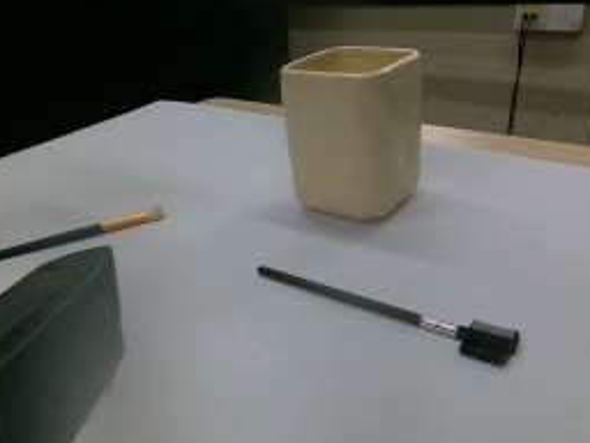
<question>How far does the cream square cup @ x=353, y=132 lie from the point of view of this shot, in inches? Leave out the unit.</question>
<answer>13.0</answer>
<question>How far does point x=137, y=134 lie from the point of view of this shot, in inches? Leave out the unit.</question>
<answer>24.2</answer>
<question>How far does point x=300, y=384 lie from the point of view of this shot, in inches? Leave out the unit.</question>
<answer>9.5</answer>
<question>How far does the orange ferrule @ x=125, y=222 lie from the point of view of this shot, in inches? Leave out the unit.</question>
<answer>16.0</answer>
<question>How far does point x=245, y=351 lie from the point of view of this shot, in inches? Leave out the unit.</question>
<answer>10.5</answer>
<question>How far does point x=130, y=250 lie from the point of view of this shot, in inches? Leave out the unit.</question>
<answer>14.7</answer>
